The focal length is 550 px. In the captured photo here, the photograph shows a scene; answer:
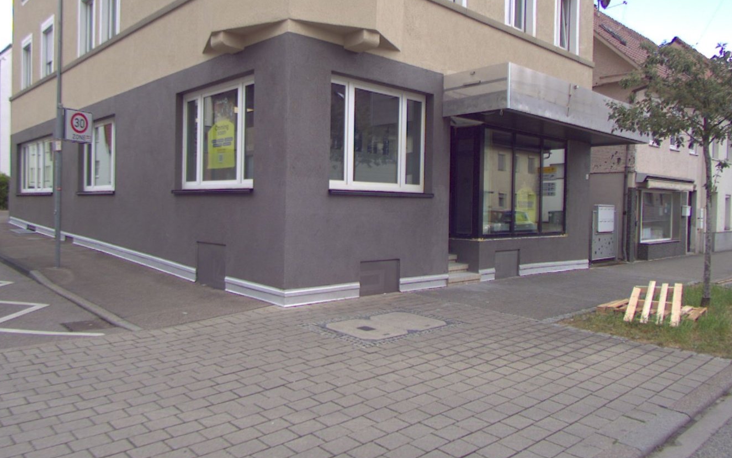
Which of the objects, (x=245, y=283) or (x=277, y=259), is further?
(x=245, y=283)

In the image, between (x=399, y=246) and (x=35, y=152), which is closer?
(x=399, y=246)

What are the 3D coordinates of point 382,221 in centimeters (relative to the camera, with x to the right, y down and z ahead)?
(25, -12, 871)

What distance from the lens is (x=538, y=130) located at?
40.3ft

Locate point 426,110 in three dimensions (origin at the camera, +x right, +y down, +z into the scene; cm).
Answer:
(104, -199, 970)

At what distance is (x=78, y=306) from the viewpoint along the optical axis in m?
7.24

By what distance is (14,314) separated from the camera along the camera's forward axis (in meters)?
6.52

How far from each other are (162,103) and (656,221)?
57.3ft

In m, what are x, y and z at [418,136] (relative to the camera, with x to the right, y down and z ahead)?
(0.93, -1.58, 9.93)

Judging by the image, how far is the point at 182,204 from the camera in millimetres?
9344

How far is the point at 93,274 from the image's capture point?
9163 millimetres

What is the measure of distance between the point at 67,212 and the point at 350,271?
381 inches

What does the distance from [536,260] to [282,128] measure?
723 centimetres

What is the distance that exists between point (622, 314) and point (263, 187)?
5.12 metres

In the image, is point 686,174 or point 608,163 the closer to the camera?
point 608,163

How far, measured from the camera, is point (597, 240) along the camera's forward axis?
15.5m

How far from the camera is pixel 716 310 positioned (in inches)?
311

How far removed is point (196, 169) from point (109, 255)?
3530 millimetres

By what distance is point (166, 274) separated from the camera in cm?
945

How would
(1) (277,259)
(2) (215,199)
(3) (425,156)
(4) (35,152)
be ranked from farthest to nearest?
(4) (35,152)
(3) (425,156)
(2) (215,199)
(1) (277,259)

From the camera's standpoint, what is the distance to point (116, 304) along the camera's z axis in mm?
7155

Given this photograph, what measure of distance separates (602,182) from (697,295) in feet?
27.9

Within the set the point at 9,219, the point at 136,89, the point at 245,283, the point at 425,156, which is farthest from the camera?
the point at 9,219
